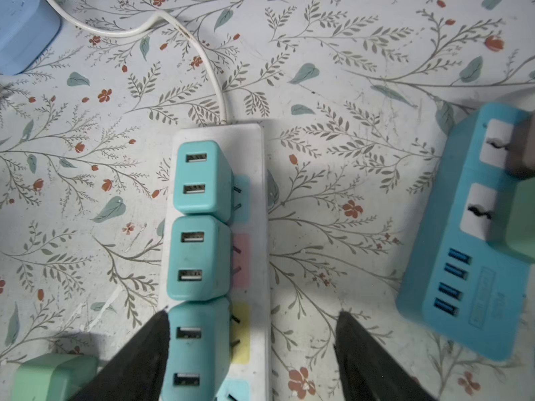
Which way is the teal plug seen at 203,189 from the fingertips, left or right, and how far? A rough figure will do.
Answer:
3 cm left
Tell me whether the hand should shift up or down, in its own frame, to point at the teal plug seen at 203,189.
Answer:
up
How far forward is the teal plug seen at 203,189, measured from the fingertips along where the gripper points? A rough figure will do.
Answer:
5 cm
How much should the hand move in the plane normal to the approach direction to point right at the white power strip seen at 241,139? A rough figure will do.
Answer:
1 cm left, 4 cm up
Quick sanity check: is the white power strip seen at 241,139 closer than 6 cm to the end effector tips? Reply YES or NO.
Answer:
NO
